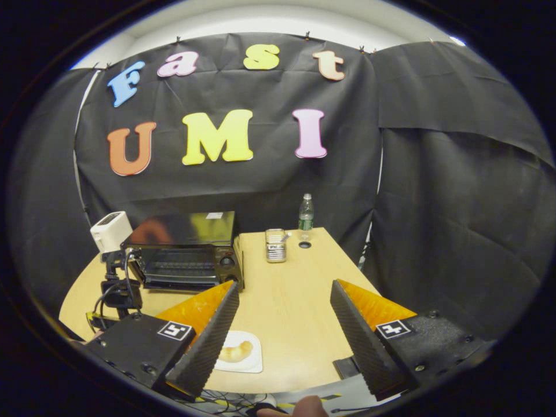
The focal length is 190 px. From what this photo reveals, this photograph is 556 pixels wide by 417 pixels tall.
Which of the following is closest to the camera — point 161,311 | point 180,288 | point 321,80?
point 161,311

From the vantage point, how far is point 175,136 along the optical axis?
0.788 meters

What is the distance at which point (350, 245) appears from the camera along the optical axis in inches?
47.57

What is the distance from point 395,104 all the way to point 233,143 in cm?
99.4

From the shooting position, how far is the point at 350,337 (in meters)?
0.084

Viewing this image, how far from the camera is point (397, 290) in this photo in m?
0.865

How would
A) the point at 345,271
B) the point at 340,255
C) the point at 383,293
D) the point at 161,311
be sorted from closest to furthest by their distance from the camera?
the point at 161,311 < the point at 345,271 < the point at 340,255 < the point at 383,293

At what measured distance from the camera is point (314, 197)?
103.4cm

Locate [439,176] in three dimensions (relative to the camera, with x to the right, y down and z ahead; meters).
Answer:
(0.775, -0.184, 0.627)

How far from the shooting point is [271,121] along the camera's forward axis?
0.882 meters

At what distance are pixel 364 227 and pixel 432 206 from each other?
0.544 metres

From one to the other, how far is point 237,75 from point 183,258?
3.468ft

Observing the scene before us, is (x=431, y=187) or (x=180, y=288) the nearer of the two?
(x=180, y=288)

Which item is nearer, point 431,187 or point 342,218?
point 431,187

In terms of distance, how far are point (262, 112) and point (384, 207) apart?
0.953 metres

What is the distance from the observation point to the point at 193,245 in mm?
422

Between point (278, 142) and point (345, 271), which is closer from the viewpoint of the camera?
point (345, 271)

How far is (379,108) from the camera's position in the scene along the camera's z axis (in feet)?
2.993

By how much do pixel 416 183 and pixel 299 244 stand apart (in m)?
0.717

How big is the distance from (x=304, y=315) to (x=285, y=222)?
671 millimetres

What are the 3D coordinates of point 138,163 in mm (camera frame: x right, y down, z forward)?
(-730, -273, 735)

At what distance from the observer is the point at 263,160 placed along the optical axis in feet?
3.052

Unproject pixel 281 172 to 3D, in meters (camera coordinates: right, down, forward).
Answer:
(0.019, -0.215, 0.961)
